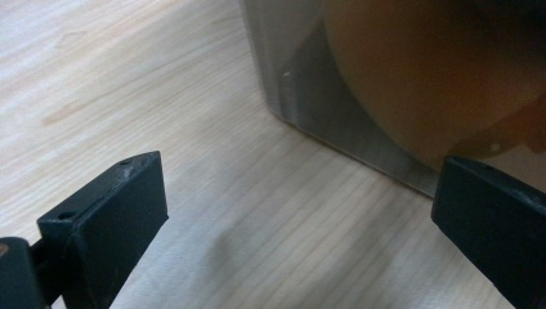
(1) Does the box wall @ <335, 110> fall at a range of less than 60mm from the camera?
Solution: No.
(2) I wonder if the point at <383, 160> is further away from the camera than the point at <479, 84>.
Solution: Yes.
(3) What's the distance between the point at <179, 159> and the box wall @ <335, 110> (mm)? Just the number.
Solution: 80
